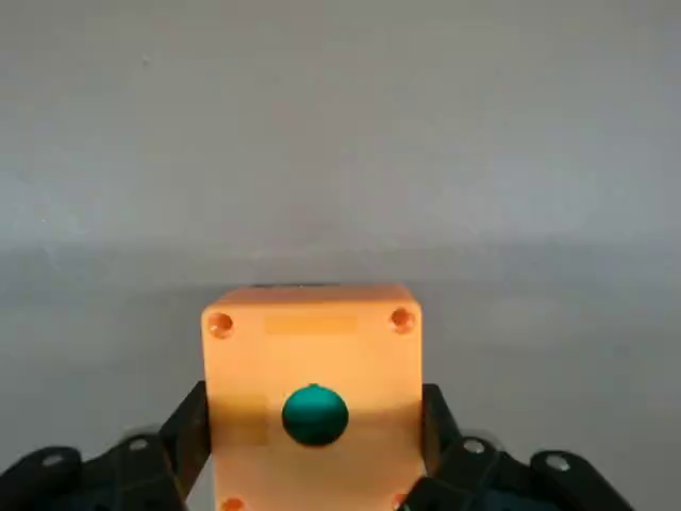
Q1. Work out how far the surface at [364, 377] is from the camera's viewpoint.
a: 9.8 inches
b: 3.1 inches
c: 5.5 inches
A1. c

Q2. Depth reading at the surface at [351, 360]?
a: 7.7 inches
b: 2.7 inches
c: 5.4 inches
d: 3.8 inches
A2. c

Q3. depth from camera for the surface at [227, 146]
a: 8.0 inches
b: 16.8 inches
A3. a

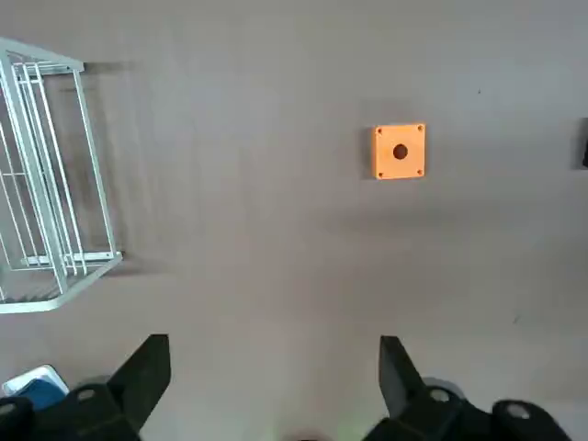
Q4. Work out how far the surface at [516, 255] is from the camera's viewpoint.
a: 2.4 inches
b: 23.3 inches
c: 10.8 inches
d: 5.1 inches
A4. b

Q5. Depth reading at the surface at [72, 176]?
a: 13.8 inches
b: 5.2 inches
c: 8.5 inches
d: 22.4 inches
A5. d

Q6. depth from camera for the surface at [346, 106]
a: 65.0 inches
b: 21.1 inches
c: 37.0 inches
A6. b

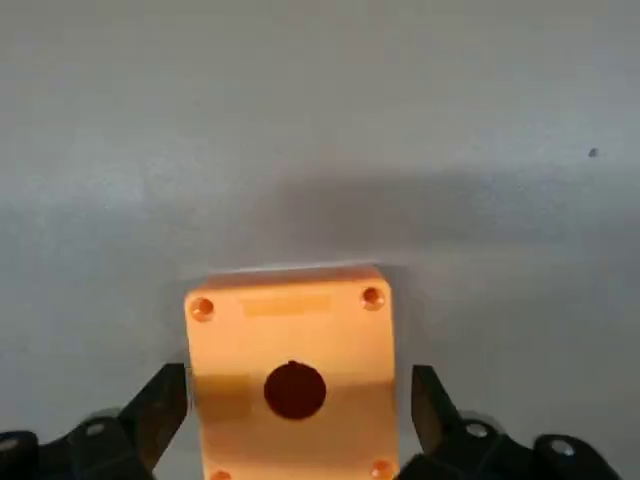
Q7. Work out how far the surface at [226, 294] is from the camera's viewpoint.
a: 50.1 inches
b: 5.2 inches
c: 23.6 inches
d: 11.1 inches
A7. b

Q8. Depth reading at the surface at [461, 289]?
a: 1.6 inches
b: 6.3 inches
c: 2.5 inches
d: 4.0 inches
A8. b

Q9. depth from camera for the surface at [321, 89]
a: 5.9 inches
b: 2.9 inches
A9. a

